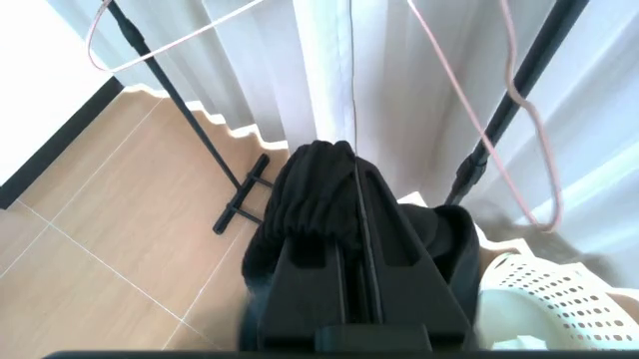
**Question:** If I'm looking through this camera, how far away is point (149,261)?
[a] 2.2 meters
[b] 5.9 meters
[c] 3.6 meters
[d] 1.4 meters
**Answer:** d

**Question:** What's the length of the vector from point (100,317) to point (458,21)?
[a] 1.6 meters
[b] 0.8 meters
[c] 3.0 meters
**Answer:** a

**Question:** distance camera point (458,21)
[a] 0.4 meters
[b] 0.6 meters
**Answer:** b

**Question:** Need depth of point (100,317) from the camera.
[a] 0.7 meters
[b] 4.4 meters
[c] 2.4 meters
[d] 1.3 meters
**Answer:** d

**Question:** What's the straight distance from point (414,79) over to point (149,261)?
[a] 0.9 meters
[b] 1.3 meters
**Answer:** b

